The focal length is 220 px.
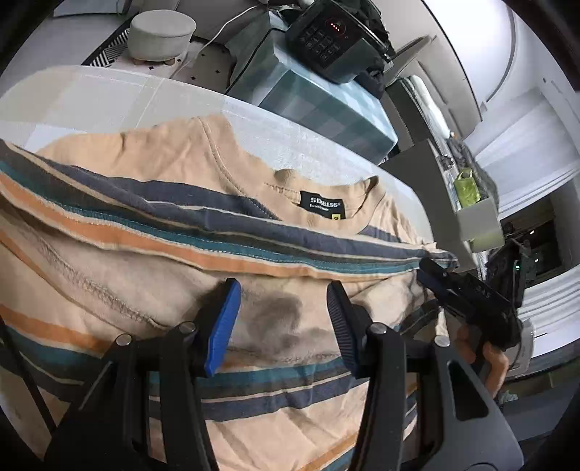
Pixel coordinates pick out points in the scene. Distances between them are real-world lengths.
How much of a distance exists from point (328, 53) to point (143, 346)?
0.787 metres

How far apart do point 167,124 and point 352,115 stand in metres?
0.722

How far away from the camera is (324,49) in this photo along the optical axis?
530 millimetres

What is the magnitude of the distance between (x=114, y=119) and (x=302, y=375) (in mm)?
244

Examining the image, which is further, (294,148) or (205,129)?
(294,148)

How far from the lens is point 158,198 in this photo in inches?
5.00

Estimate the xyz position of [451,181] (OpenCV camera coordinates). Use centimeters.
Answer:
(63.6, -18.1, 66.6)

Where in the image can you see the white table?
[108, 94]

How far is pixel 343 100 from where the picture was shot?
641mm

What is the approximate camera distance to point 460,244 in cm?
52.5

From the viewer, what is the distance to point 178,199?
13.5cm

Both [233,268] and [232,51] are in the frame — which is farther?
[232,51]

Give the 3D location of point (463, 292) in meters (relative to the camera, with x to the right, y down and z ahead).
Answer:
(0.240, 0.086, 0.220)

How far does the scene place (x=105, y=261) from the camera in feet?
0.294

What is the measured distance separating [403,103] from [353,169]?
213.1cm

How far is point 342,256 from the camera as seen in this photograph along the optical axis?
7.71 inches

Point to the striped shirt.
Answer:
[181, 261]

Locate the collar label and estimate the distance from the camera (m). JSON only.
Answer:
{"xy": [321, 205], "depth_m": 0.218}

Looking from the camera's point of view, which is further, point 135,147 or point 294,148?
point 294,148

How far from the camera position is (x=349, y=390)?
0.166 m
